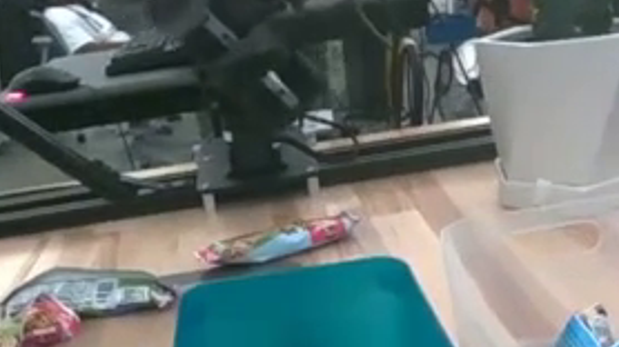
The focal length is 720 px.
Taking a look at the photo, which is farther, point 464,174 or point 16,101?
point 16,101

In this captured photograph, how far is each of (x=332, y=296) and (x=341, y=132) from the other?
17.64 inches

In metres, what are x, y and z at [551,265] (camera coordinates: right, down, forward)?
(0.174, 0.067, 0.521)

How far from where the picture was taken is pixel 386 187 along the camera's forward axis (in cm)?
73.3

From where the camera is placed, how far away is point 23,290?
20.74 inches

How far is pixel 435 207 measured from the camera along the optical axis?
0.661 metres

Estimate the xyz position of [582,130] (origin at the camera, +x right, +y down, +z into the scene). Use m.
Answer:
(0.213, -0.032, 0.579)

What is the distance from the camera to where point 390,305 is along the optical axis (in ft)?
1.335

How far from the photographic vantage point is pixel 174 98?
1170 millimetres

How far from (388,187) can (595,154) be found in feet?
0.692

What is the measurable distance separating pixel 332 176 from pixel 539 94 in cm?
24.5

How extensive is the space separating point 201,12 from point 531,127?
27.6 cm

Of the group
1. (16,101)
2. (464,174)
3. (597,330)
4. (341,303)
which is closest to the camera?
(597,330)

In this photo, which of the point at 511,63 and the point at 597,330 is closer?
the point at 597,330

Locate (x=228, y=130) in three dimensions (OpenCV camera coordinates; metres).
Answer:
(-0.083, -0.042, 0.744)

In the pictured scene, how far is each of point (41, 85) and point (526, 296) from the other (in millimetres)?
967

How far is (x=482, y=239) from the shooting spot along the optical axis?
0.582 m

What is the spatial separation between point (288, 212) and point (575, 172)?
26.1cm

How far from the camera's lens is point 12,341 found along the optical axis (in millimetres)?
455

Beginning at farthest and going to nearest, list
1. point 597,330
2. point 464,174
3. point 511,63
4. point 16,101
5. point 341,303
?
point 16,101, point 464,174, point 511,63, point 341,303, point 597,330

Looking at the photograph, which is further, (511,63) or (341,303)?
(511,63)

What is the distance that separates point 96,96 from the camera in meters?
1.165

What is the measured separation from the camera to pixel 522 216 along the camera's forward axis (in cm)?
60.4
